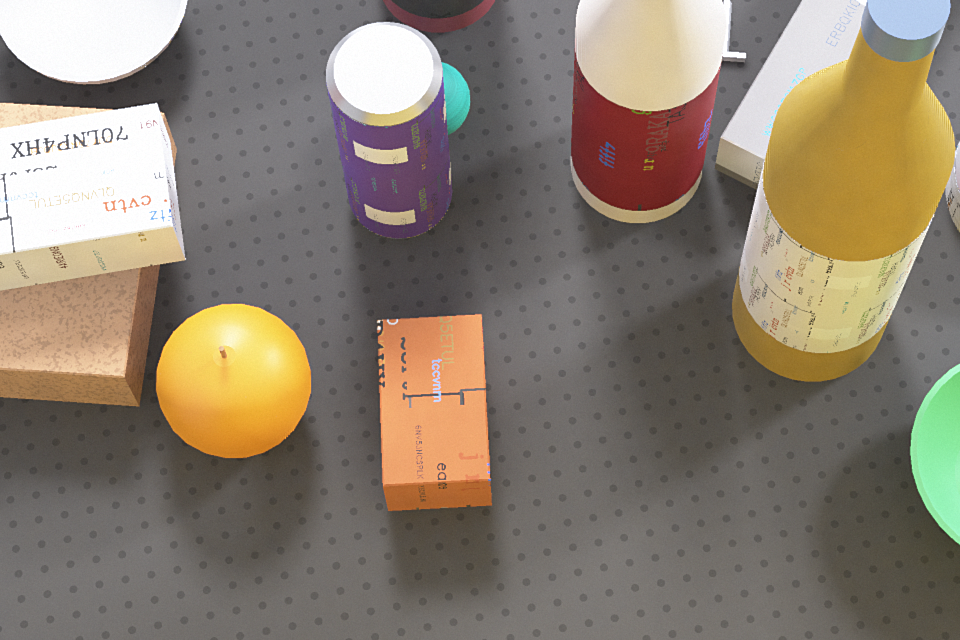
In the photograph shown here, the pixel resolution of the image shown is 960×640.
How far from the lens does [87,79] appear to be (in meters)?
1.075

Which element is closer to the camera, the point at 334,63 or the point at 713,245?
the point at 334,63

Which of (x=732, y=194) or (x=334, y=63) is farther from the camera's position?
(x=732, y=194)

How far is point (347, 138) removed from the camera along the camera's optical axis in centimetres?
97.9

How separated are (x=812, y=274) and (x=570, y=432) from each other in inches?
6.58

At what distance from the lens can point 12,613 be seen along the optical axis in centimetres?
100.6

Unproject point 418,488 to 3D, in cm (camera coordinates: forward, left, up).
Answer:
(98.8, 2.9, -7.8)

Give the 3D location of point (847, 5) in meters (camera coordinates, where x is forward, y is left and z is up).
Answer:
(1.073, -0.186, 0.159)

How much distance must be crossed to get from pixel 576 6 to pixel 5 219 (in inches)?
12.76

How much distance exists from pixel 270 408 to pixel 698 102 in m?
0.242

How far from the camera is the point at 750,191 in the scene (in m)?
1.078

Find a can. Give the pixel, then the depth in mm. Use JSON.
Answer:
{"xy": [391, 128], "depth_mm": 954}

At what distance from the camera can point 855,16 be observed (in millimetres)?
1071

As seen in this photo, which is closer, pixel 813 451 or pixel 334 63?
pixel 334 63

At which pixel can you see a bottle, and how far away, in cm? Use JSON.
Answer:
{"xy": [845, 198], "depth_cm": 85.8}

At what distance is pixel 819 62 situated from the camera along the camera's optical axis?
106.2 cm

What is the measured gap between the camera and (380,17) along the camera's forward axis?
1.119 meters

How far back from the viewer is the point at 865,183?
0.850m

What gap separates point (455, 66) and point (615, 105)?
0.168 metres
